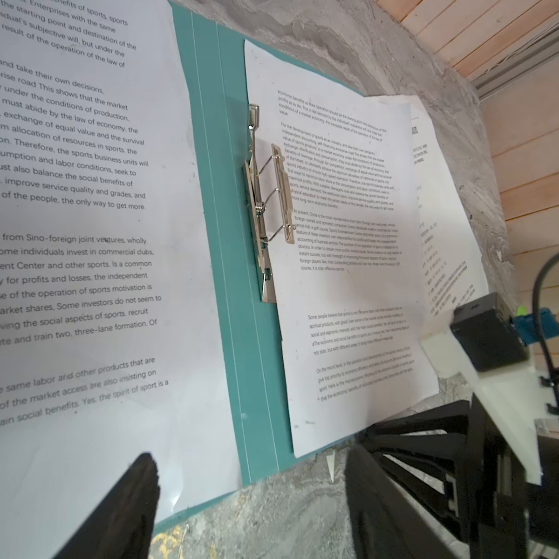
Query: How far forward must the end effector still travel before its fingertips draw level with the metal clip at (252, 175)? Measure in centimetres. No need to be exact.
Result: 18
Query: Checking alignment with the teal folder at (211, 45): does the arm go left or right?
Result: left
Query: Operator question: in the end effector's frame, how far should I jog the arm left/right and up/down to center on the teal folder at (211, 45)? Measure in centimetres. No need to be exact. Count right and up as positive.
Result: -3, 14
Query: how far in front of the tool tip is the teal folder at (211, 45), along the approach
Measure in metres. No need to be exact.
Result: 0.22
